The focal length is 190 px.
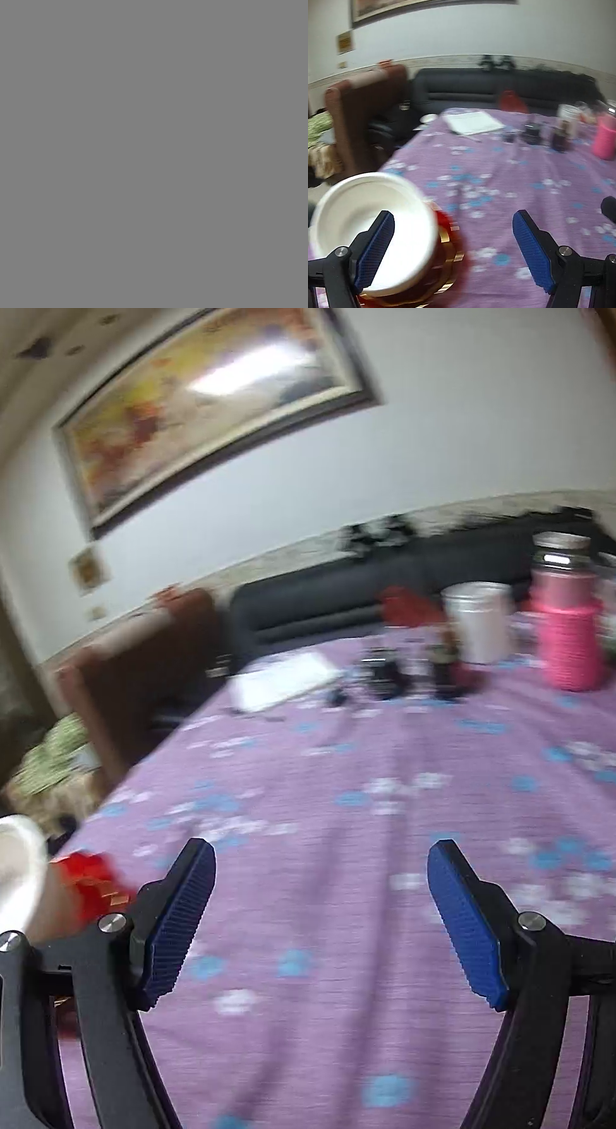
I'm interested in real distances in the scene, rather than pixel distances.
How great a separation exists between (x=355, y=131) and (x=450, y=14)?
137.7 centimetres

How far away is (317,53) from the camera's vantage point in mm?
1887

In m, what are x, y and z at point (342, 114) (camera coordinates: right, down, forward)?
(-0.819, -0.283, 1.094)

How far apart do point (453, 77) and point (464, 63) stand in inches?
10.41

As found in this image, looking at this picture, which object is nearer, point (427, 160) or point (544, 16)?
point (427, 160)

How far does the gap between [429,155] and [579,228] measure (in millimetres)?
399

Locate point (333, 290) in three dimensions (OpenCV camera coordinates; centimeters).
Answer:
(-4.5, 4.8, 4.2)

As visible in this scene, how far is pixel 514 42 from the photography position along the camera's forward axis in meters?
1.486

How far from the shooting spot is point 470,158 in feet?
1.601

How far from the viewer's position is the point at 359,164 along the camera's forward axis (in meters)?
1.357

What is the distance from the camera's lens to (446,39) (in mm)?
1603

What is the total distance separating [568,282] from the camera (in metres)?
0.050

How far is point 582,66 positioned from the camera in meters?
1.411

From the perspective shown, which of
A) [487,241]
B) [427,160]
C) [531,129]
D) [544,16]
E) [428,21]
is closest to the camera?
[487,241]

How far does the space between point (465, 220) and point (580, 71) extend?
184.2 centimetres

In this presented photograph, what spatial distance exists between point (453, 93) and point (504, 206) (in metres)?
1.393

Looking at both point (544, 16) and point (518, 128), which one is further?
point (544, 16)

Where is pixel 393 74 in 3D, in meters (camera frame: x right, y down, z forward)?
(-0.621, -0.737, 1.559)

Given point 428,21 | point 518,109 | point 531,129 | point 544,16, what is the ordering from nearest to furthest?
point 531,129
point 518,109
point 544,16
point 428,21

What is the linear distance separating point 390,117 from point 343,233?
135.2cm

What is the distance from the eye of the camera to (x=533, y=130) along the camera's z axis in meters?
0.540

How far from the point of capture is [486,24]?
1.451m

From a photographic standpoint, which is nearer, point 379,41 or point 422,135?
point 422,135
